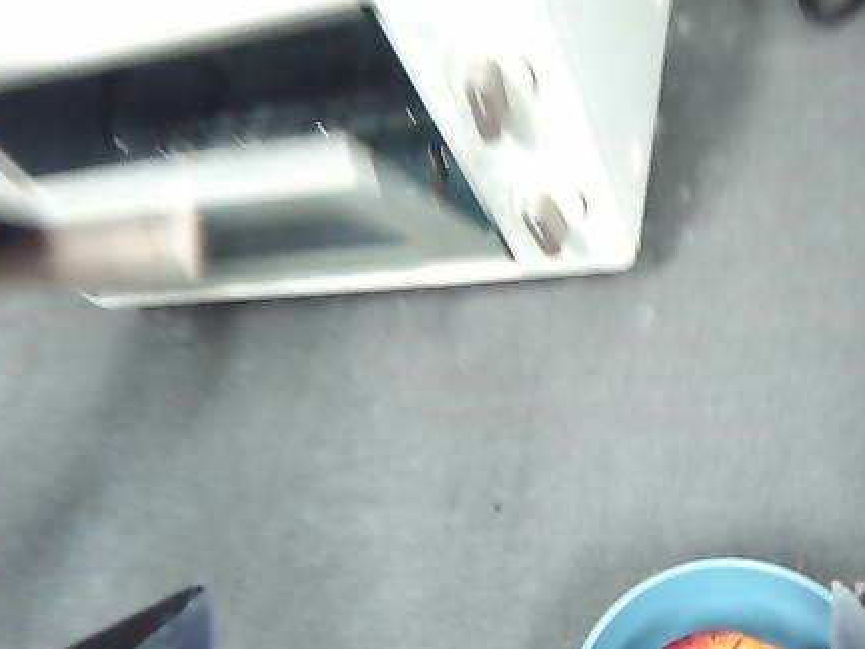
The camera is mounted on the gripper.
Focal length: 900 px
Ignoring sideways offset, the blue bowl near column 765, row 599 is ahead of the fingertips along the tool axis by 19 cm.
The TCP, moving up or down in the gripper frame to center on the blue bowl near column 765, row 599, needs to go 12 cm down.
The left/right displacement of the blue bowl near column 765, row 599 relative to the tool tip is 9 cm right.
